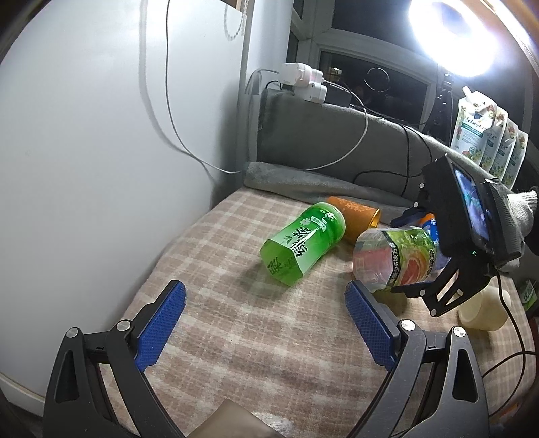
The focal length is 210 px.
### Would the bright green cup at pixel (303, 246) go between two walls 30 millimeters apart? True or false?
false

### Depth reading at the orange cup at pixel (354, 219)? Tell me briefly.
285 millimeters, roughly.

### What distance separates the bright green cup at pixel (303, 246) from the camera? Tell me briefly.
It's 224 millimeters away.

